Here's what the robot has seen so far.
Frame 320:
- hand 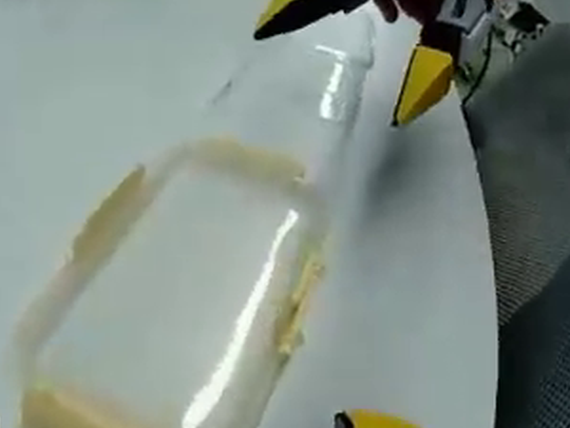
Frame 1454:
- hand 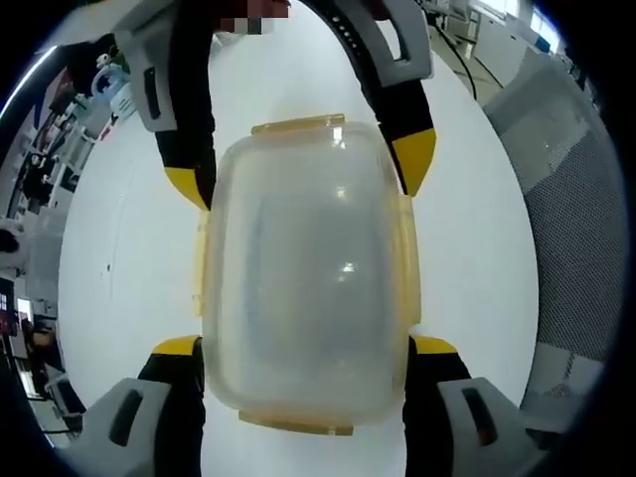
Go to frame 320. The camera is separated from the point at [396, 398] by 6.6 in.
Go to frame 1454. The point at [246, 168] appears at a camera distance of 5.7 in.
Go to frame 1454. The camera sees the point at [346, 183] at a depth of 5.2 in.
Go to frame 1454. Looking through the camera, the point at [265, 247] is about 5.2 in away.
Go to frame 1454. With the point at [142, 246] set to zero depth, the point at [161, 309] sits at -1.1 in.
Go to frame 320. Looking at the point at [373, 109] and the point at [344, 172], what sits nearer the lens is the point at [344, 172].
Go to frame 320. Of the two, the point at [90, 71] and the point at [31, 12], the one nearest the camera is the point at [90, 71].
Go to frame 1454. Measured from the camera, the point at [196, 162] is 3.5 in away.
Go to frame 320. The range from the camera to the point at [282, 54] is 15.8 in.
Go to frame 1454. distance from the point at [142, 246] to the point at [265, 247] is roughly 8.3 in
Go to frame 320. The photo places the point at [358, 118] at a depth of 13.2 in.
